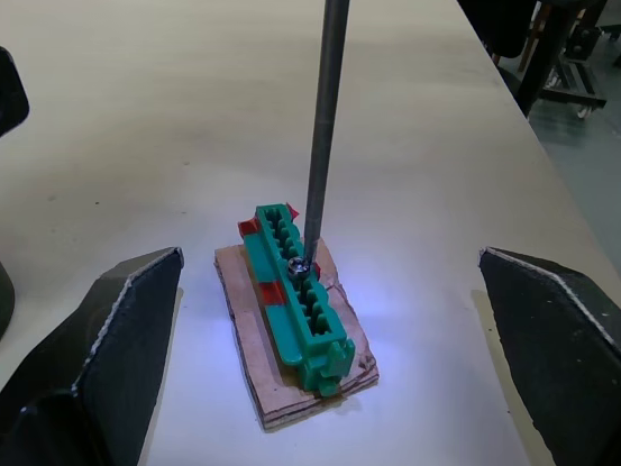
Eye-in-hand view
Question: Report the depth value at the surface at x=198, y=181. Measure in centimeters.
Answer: It's 14.8 centimeters away.

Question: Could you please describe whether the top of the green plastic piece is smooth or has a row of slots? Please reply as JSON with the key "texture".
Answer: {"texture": "row of slots"}

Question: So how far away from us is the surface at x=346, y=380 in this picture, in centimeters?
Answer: About 9.5 centimeters from the camera.

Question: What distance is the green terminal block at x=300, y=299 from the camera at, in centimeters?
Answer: That's 9.8 centimeters.

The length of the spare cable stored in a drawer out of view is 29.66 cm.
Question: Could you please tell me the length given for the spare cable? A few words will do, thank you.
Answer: It is 29.66 cm

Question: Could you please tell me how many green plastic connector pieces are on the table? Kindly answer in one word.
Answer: One

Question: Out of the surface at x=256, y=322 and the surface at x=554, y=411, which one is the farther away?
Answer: The surface at x=256, y=322 is the more distant one.

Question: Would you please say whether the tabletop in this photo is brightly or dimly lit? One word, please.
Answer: Brightly

